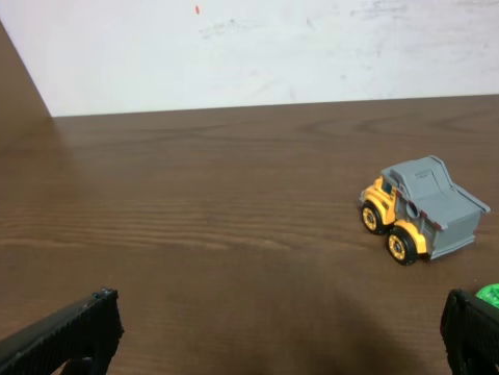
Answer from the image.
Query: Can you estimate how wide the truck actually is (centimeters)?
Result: 8.8 cm
